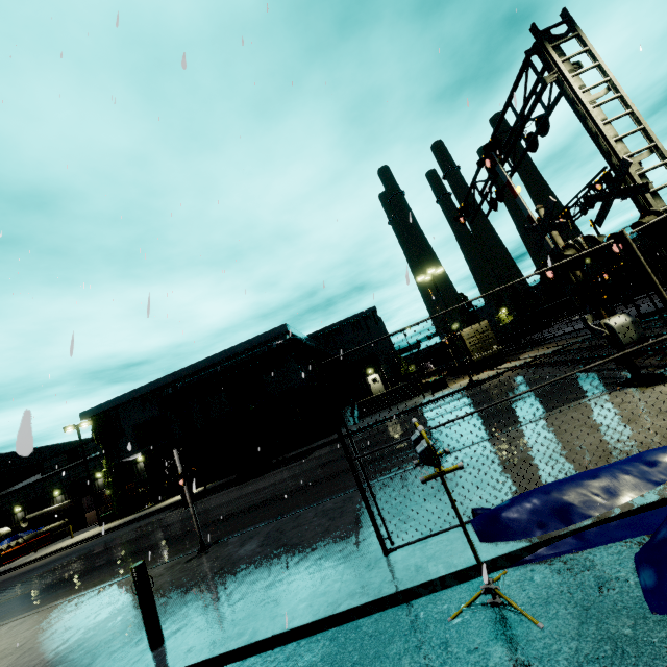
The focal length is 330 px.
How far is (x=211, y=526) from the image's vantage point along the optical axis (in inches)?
518

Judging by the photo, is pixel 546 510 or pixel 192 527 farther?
pixel 192 527

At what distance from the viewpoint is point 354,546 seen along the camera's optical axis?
5.65 metres

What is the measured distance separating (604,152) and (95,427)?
133ft

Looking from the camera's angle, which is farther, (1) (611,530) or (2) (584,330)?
(2) (584,330)

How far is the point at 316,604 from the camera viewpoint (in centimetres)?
441

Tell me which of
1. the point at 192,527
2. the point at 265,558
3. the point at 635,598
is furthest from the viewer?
the point at 192,527

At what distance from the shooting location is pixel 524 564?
12.4 feet

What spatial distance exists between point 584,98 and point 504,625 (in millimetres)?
10295

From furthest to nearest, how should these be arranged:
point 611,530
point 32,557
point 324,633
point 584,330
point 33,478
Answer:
point 33,478
point 584,330
point 32,557
point 324,633
point 611,530

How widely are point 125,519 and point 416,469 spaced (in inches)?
1208

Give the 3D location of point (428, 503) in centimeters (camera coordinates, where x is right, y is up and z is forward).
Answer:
(176, -315, 616)

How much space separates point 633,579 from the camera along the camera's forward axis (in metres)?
3.04

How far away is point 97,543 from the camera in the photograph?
22406 mm

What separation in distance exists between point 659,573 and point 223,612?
5604 millimetres

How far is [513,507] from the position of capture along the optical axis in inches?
171

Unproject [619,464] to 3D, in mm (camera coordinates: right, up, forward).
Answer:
(3753, -1716, 4375)

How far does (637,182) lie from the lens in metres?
7.29

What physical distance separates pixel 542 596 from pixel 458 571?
2.99 ft

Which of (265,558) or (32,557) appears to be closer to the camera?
(265,558)

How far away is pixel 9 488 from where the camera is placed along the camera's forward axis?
5022cm

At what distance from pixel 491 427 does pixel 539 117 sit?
981 centimetres

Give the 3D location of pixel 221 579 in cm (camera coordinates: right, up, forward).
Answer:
(-221, -486, 657)
